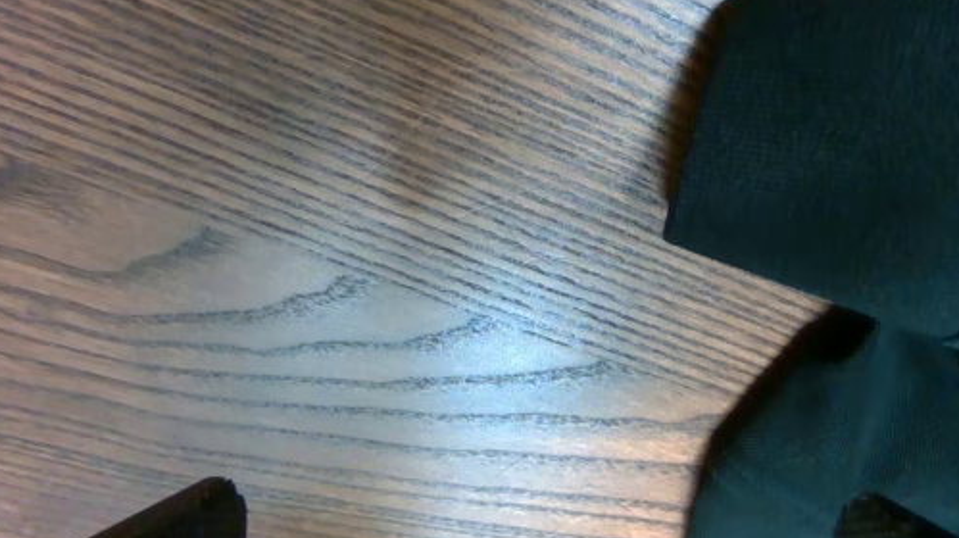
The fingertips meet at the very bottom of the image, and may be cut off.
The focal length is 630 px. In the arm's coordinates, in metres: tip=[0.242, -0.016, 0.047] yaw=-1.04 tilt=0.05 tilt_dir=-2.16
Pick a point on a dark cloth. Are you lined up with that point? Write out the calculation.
Dark cloth: pixel (919, 168)
Where the gripper would land: (537, 319)
Offset right in the picture: about 0.068 m
Offset up in the picture: about 0.043 m
Picture right, in the arm's axes = (cos(yaw), sin(yaw)) = (cos(-1.04), sin(-1.04)) = (0.506, -0.862)
Picture up, in the arm's axes = (-sin(yaw), cos(yaw)) = (0.862, 0.506)
Move = offset right * picture right + offset up * picture up = 0.068 * (0.506, -0.862) + 0.043 * (0.862, 0.506) = (0.071, -0.037) m
New position = tip + move = (0.242, -0.016) + (0.071, -0.037) = (0.313, -0.053) m
Distance to move = sqrt(0.071^2 + (-0.037)^2) = 0.080 m
Lined up (within 0.02 m)? 0.080 >= 0.02, so no
